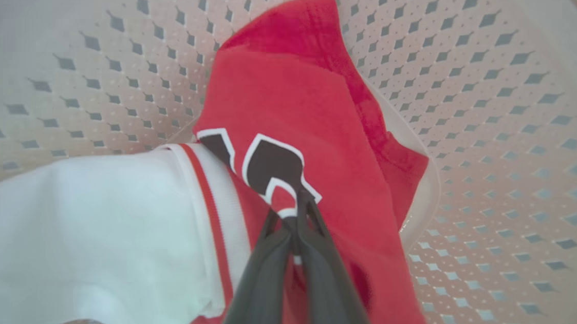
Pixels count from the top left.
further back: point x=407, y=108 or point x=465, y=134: Point x=407, y=108.
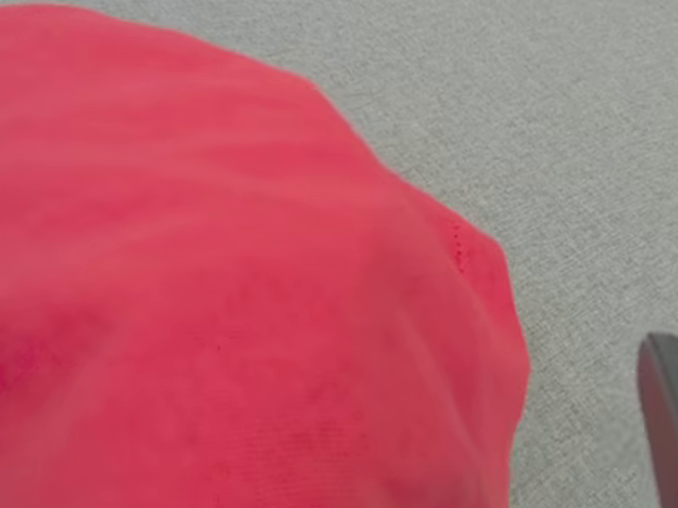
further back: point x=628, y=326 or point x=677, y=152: Point x=677, y=152.
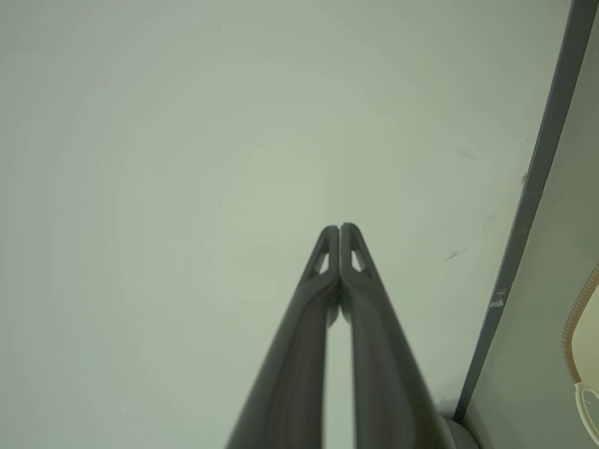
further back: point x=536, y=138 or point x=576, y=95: Point x=536, y=138.
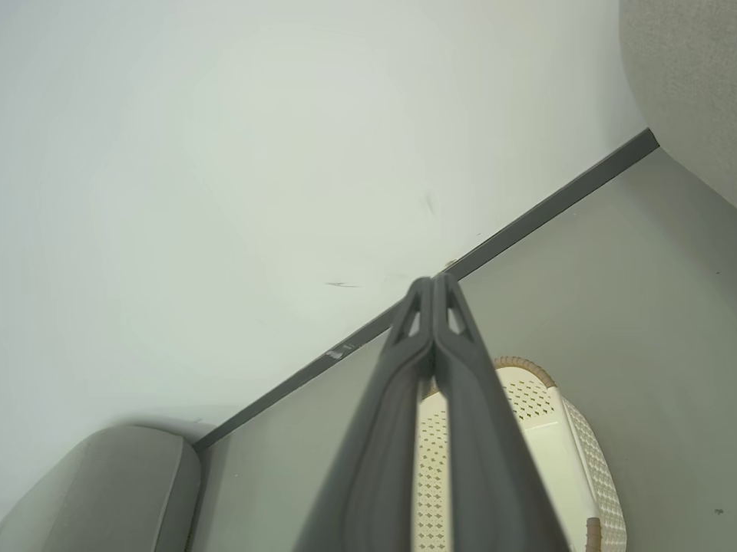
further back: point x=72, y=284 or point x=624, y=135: Point x=72, y=284.
